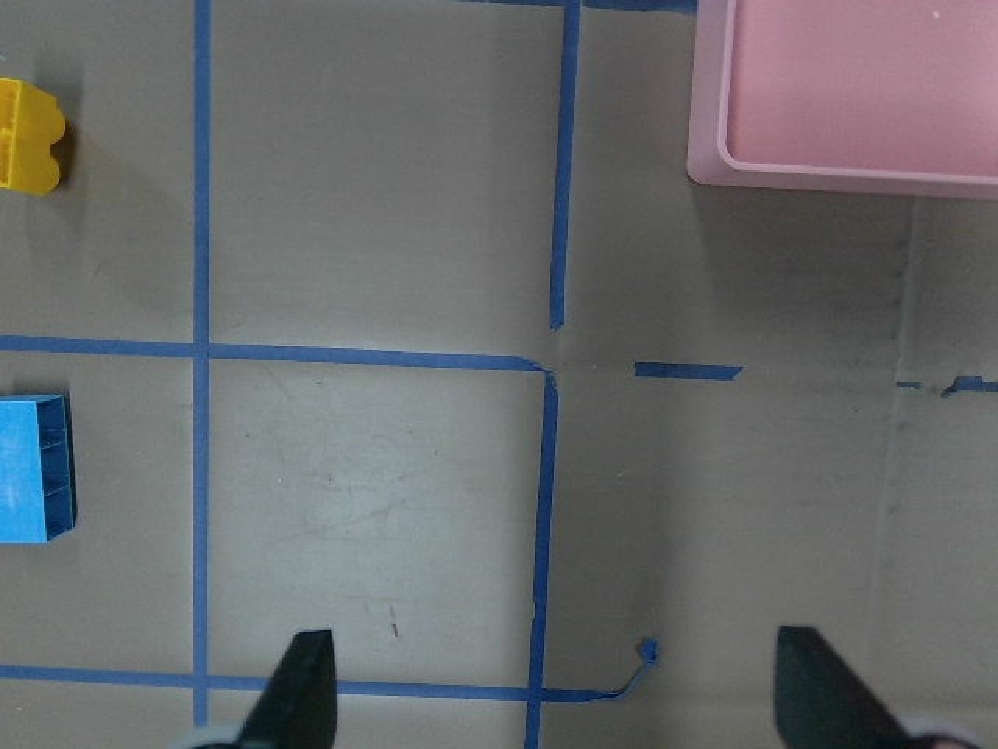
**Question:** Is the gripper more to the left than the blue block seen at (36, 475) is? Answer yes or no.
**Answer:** No

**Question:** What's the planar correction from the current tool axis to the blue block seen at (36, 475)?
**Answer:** Left 318 mm; down 41 mm

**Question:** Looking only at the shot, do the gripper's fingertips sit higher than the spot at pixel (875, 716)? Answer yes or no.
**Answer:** Yes

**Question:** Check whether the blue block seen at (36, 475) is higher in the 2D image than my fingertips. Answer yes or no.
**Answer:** Yes

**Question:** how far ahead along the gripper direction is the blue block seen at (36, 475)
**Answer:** 303 mm

